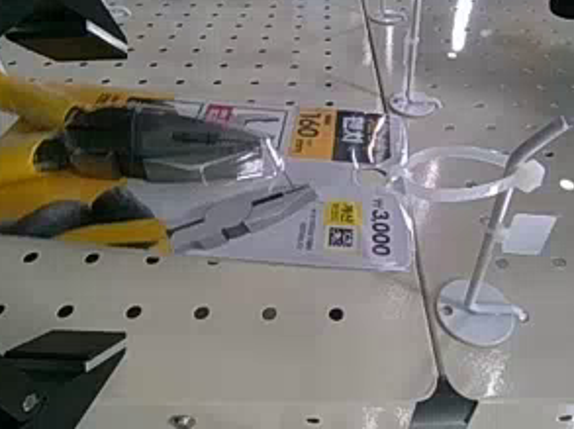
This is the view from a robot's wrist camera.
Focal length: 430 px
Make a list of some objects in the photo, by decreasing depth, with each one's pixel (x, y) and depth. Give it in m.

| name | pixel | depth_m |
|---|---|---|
| white metal display hook | [475, 312] | 0.183 |
| white cable tie | [527, 177] | 0.122 |

